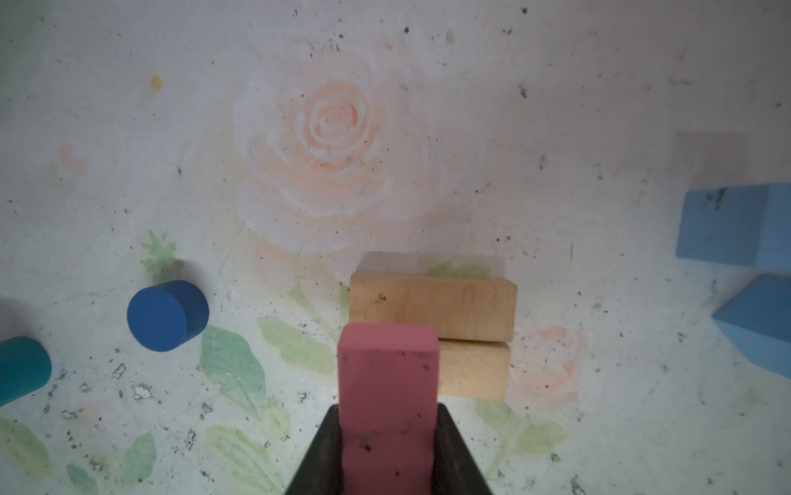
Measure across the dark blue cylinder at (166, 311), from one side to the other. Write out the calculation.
Real size ≈ 2.8 cm
Opposite edges: (158, 285), (178, 345)
Apparent size = sqrt((178 - 158)^2 + (345 - 285)^2) = 63 px
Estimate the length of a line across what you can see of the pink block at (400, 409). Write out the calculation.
Real size ≈ 2.7 cm
Opposite edges: (338, 409), (436, 409)
Apparent size = 436 - 338 = 98 px
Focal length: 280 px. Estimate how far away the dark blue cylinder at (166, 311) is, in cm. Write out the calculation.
Depth = focal length * real size / apparent size = 280 * 2.8 / 63 = 12.4 cm
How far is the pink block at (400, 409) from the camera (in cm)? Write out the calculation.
Depth = focal length * real size / apparent size = 280 * 2.7 / 98 = 7.7 cm
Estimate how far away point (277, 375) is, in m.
0.149
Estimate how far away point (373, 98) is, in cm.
12.8
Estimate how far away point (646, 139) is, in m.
0.125
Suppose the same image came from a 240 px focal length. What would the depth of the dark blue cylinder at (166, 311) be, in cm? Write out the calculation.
Depth = focal length * real size / apparent size = 240 * 2.8 / 63 = 10.7 cm
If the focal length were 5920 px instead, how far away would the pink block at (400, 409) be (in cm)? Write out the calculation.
Depth = focal length * real size / apparent size = 5920 * 2.7 / 98 = 163.1 cm
